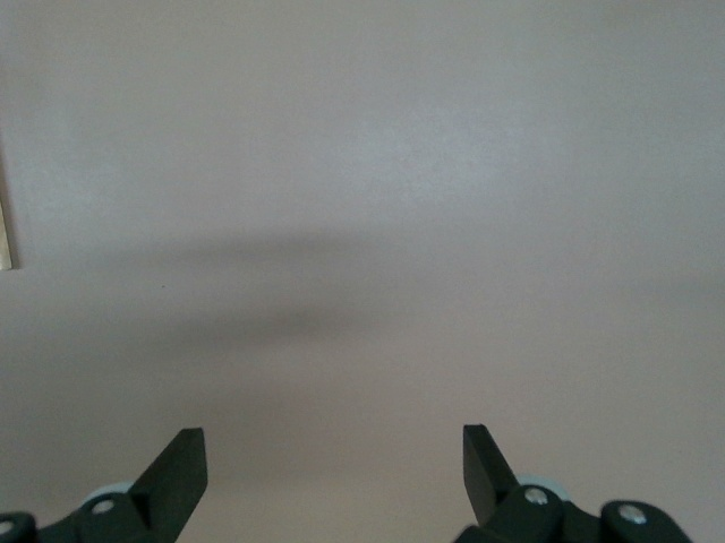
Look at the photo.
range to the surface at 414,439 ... 587 millimetres
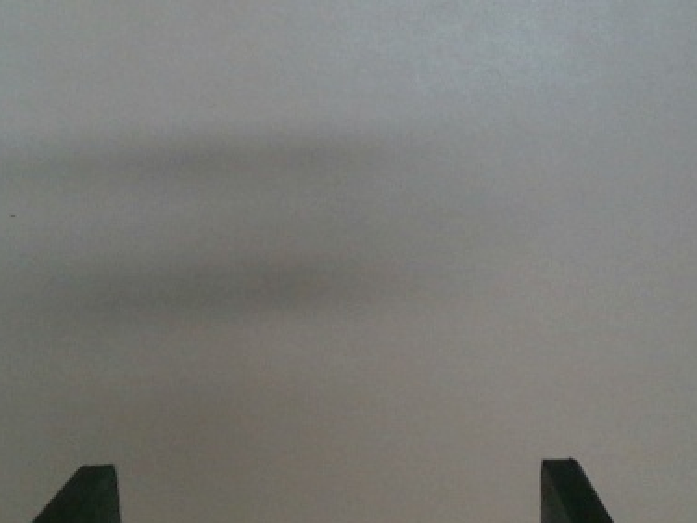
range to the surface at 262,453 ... 595 millimetres
